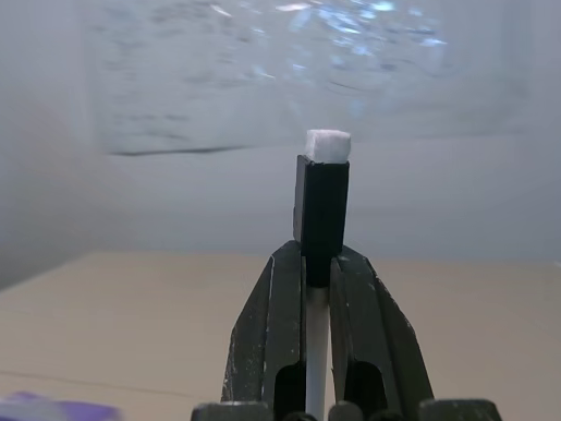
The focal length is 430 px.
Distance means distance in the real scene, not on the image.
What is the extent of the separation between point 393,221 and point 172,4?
0.993 m

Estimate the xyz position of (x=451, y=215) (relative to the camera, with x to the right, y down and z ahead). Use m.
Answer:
(0.524, 0.016, 1.318)

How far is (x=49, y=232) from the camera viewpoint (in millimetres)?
1671

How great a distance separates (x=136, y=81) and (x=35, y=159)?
54.5 cm

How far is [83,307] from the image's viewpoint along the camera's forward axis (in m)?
0.834

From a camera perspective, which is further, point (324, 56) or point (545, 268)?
point (324, 56)

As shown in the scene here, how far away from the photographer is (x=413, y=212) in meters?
1.341

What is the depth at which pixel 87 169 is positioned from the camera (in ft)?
5.185

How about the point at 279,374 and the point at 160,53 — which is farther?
the point at 160,53

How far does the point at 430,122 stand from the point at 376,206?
29.7 cm

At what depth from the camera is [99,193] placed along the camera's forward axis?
1.586 meters

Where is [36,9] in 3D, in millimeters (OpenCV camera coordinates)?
(-872, -719, 1511)

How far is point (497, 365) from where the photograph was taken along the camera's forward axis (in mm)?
549

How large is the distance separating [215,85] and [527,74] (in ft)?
3.017

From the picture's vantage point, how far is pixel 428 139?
1287mm

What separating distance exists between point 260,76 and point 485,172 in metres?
0.739

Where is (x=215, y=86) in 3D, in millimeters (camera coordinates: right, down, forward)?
(-212, -402, 1401)

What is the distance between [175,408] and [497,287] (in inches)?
25.57

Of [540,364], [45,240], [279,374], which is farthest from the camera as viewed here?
[45,240]

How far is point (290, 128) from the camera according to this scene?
53.99 inches

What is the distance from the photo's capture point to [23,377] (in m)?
0.562

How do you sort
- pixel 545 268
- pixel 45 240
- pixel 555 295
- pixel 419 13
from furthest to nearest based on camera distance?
pixel 45 240
pixel 419 13
pixel 545 268
pixel 555 295

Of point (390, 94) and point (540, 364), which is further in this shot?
point (390, 94)
